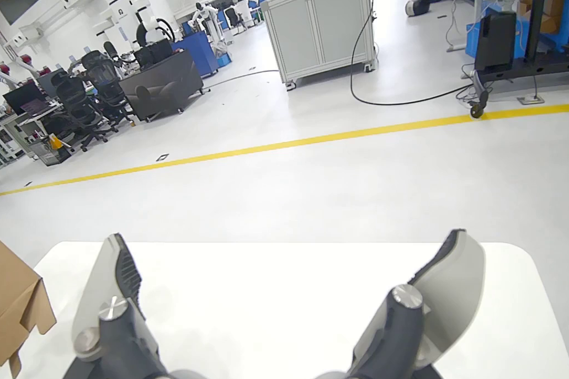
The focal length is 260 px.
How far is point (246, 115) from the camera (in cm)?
270.8
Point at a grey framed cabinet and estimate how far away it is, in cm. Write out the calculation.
Location: (313, 30)
Edge pixels: (263, 14), (370, 5)
Size in pixels = sqrt((370 - 263)^2 + (14 - 5)^2) = 107 px
Physical size: about 87.0 cm
Distance = focal length * physical size / size in pixels = 260 * 87.0 / 107 = 211.4 cm
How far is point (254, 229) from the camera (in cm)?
143.9
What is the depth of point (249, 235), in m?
1.421
